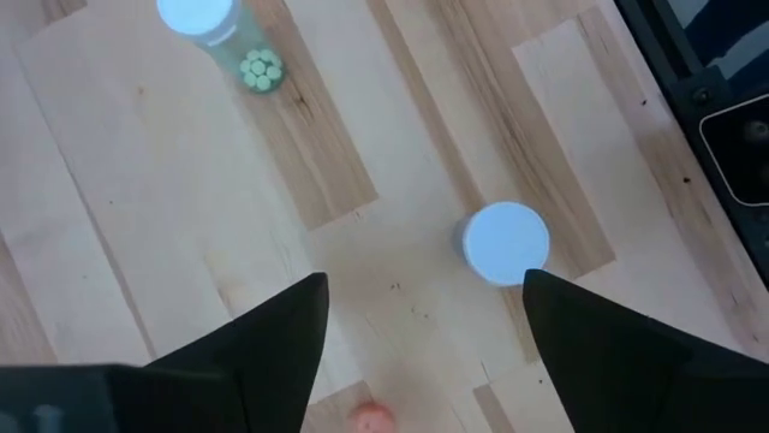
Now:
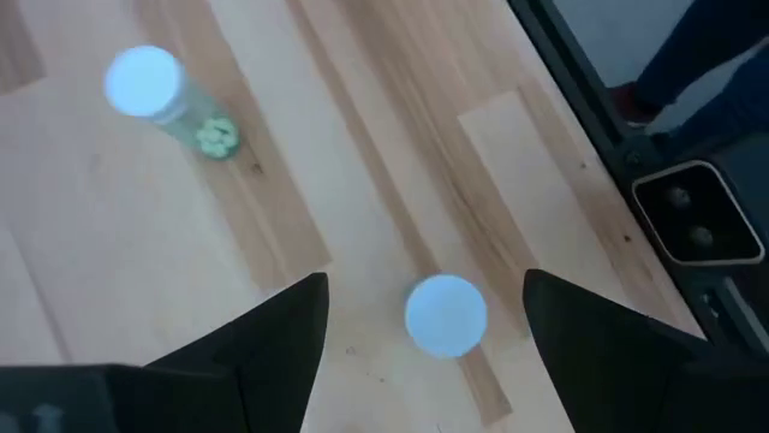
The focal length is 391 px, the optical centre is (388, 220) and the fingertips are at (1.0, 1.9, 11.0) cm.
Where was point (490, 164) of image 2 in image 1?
[544, 99]
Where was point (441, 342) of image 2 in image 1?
[500, 268]
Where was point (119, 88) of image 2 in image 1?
[171, 6]
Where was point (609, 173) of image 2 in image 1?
[672, 111]
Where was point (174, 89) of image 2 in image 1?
[228, 7]
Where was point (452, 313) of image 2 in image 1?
[510, 239]
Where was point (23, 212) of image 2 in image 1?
[74, 142]
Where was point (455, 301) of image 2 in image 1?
[515, 227]
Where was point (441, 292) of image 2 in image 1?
[501, 218]
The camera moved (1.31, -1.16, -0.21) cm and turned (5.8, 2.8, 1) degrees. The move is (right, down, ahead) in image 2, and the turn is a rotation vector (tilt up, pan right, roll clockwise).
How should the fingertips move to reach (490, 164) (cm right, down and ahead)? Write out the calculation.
In image 1: (544, 99)
Lens distortion: small
Without the rotation = (544, 99) rotated by (-5.8, -2.8, -1) degrees = (517, 141)
Shift in x = 517 - 490 = 27 px
Pixels from centre = 517 - 388 = 129 px
Depth = (focal length * move right - pixels from centre * move ahead) / shift = (391 * 1.31 - 129 * (-0.21)) / 27 = (512.21 - (-27.09)) / 27 = 539.3 / 27 = 20.0 cm
Right of the camera = (x - centre x) * depth / focal length = (490 - 388) * 20.0 / 391 = 5.2 cm
Down from the camera = (y - centre y) * depth / focal length = (164 - 220) * 20.0 / 391 = -2.9 cm
Offset = (right, down, depth) - fingertips = (5.2, -2.9, 20.0) - (1.0, 1.9, 11.0) = (4.2, -4.8, 9.0) cm
Between the fingers? no
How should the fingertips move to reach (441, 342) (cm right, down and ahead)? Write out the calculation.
In image 1: (500, 268)
Lens distortion: small
Without the rotation = (500, 268) rotated by (-5.8, -2.8, -1) degrees = (483, 306)
Shift in x = 483 - 441 = 42 px
Pixels from centre = 483 - 388 = 95 px
Depth = (focal length * move right - pixels from centre * move ahead) / shift = (391 * 1.31 - 95 * (-0.21)) / 42 = (512.21 - (-19.95)) / 42 = 532.16 / 42 = 12.7 cm
Right of the camera = (x - centre x) * depth / focal length = (441 - 388) * 12.7 / 391 = 1.7 cm
Down from the camera = (y - centre y) * depth / focal length = (342 - 220) * 12.7 / 391 = 4.0 cm
Offset = (right, down, depth) - fingertips = (1.7, 4.0, 12.7) - (1.0, 1.9, 11.0) = (0.7, 2.1, 1.7) cm
Between the fingers? no
